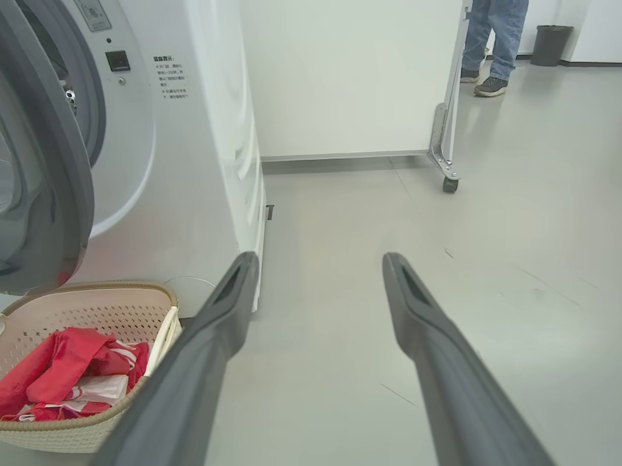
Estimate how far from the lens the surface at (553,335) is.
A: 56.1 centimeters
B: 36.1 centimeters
A: 56.1 centimeters
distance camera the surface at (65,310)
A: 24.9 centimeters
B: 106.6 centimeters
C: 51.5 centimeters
C: 51.5 centimeters
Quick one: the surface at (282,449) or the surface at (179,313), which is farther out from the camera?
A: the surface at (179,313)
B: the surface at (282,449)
A: the surface at (179,313)
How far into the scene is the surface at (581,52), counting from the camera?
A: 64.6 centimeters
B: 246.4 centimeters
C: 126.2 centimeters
B: 246.4 centimeters
